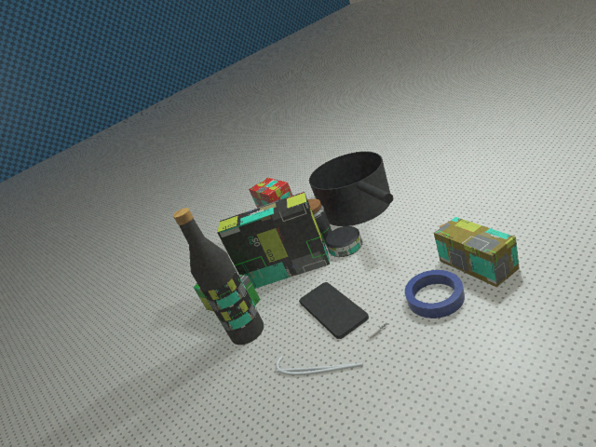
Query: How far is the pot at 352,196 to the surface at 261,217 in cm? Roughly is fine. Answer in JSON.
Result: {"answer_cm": 26}
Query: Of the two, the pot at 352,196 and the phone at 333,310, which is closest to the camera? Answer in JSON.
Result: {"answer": "phone"}
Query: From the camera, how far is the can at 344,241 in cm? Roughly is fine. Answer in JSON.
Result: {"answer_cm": 99}
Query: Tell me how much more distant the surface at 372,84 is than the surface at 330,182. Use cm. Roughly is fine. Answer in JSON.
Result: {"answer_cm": 91}
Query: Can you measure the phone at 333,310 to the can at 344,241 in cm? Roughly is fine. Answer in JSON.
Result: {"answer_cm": 20}
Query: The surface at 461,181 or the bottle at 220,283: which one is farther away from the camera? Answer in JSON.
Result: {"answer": "surface at 461,181"}
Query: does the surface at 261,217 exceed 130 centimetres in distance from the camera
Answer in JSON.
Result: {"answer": false}
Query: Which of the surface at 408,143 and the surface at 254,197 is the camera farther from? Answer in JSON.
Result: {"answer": "surface at 408,143"}
